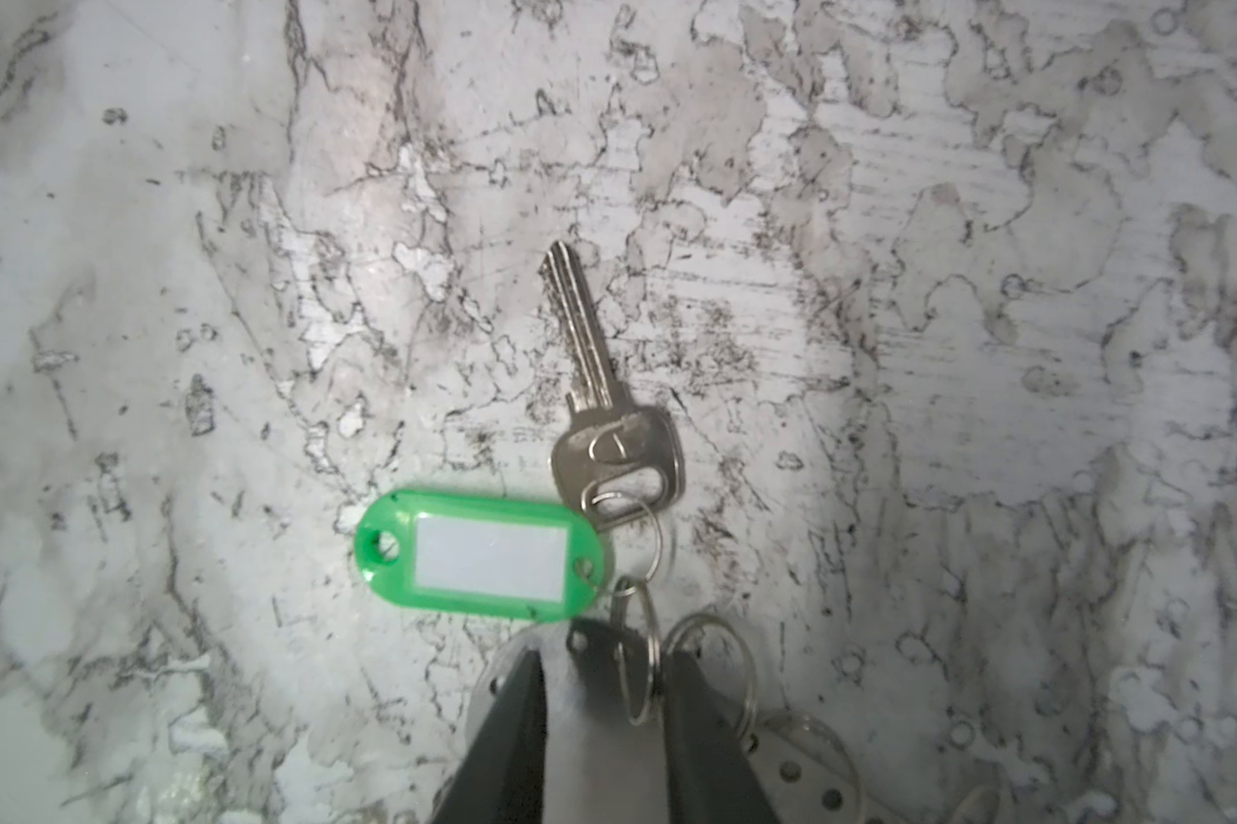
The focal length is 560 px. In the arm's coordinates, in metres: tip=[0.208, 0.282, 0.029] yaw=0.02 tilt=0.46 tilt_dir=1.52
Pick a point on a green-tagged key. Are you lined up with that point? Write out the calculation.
Green-tagged key: pixel (485, 554)
Where the gripper would land: (599, 632)
Gap right in the picture ≈ -0.022 m
Gap up in the picture ≈ 0.015 m
Picture right, in the arm's axes = (cos(yaw), sin(yaw)) = (cos(0.02), sin(0.02)) = (1.000, 0.020)
Picture up, in the arm's axes = (-sin(yaw), cos(yaw)) = (-0.020, 1.000)
Move = gap right · picture right + gap up · picture up = -0.022 · (1.000, 0.020) + 0.015 · (-0.020, 1.000) = (-0.022, 0.015) m
New position = tip + move = (0.208, 0.282) + (-0.022, 0.015) = (0.186, 0.297) m
Length of the move = √((-0.022)² + 0.015²) = 0.027 m
Lined up (within 0.02 m)? 0.027 ≥ 0.02, so no
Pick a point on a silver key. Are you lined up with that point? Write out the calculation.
Silver key: pixel (618, 439)
Where the gripper would land: (599, 632)
Gap right in the picture ≈ 0.004 m
Gap up in the picture ≈ 0.036 m
Picture right, in the arm's axes = (cos(yaw), sin(yaw)) = (cos(0.02), sin(0.02)) = (1.000, 0.020)
Picture up, in the arm's axes = (-sin(yaw), cos(yaw)) = (-0.020, 1.000)
Move = gap right · picture right + gap up · picture up = 0.004 · (1.000, 0.020) + 0.036 · (-0.020, 1.000) = (0.003, 0.036) m
New position = tip + move = (0.208, 0.282) + (0.003, 0.036) = (0.211, 0.318) m
Length of the move = √(0.003² + 0.036²) = 0.036 m
Lined up (within 0.02 m)? 0.036 ≥ 0.02, so no
